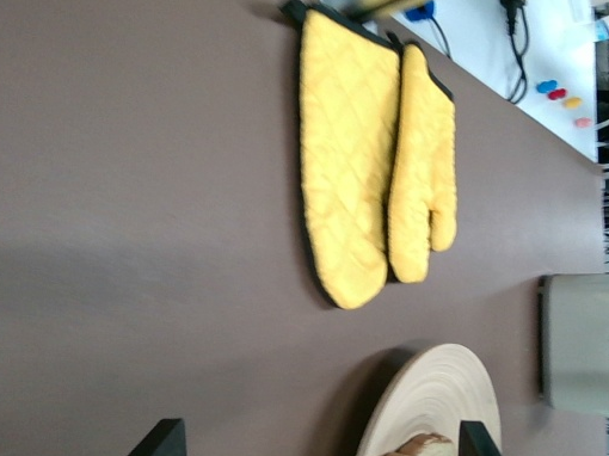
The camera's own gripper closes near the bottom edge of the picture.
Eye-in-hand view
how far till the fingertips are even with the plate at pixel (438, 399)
0.306 metres
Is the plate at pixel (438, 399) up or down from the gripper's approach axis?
down
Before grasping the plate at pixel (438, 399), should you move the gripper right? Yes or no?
yes
